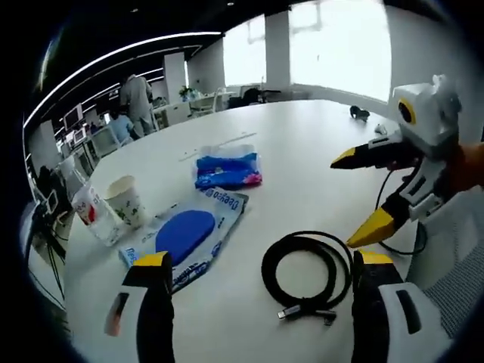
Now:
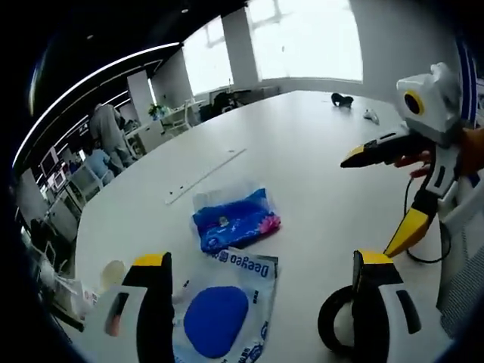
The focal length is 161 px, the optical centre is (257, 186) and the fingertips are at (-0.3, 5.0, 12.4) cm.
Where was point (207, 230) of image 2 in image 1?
[204, 174]
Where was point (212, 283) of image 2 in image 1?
[193, 208]
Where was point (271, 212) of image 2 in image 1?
[256, 171]
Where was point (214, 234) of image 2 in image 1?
[208, 177]
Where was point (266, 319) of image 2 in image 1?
[221, 239]
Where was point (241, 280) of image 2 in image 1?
[216, 211]
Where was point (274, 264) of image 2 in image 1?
[244, 201]
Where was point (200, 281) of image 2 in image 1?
[184, 205]
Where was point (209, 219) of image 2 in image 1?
[208, 166]
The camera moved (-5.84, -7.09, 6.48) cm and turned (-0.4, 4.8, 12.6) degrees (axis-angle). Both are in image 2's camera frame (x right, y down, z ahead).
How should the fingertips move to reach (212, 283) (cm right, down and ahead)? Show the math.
In image 1: (193, 208)
Lens distortion: too large to triangulate
Depth by eye ≈ 18.3 cm
Right of the camera ≈ -6.1 cm
Down from the camera ≈ 13.2 cm
From the fingertips = (right, down, depth) - fingertips = (-6.1, 13.2, 18.3) - (-0.3, 5.0, 12.4) = (-5.8, 8.2, 5.9) cm
Between the fingers? no
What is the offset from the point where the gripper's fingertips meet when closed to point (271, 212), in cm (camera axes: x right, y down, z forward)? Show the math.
In image 1: (256, 171)
Lens distortion: small
Corrected for the turn = (256, 171) rotated by (0.4, -4.8, -12.6) degrees = (239, 172)
Disparity in y = 172 - 212 = -40 px
Pixels from centre = 172 - 186 = -14 px
Depth = (focal length * move down - pixels from centre * move ahead) / disparity = (161 * (-7.09) - (-14) * 6.48) / (-40) = (-1141.49 - (-90.72)) / (-40) = -1050.77 / (-40) = 26.3 cm
Right of the camera = (x - centre x) * depth / focal length = (271 - 257) * 26.3 / 161 = 2.3 cm
Down from the camera = (y - centre y) * depth / focal length = (212 - 186) * 26.3 / 161 = 4.2 cm
From the fingertips = (right, down, depth) - fingertips = (2.3, 4.2, 26.3) - (-0.3, 5.0, 12.4) = (2.6, -0.8, 13.9) cm
Between the fingers? no
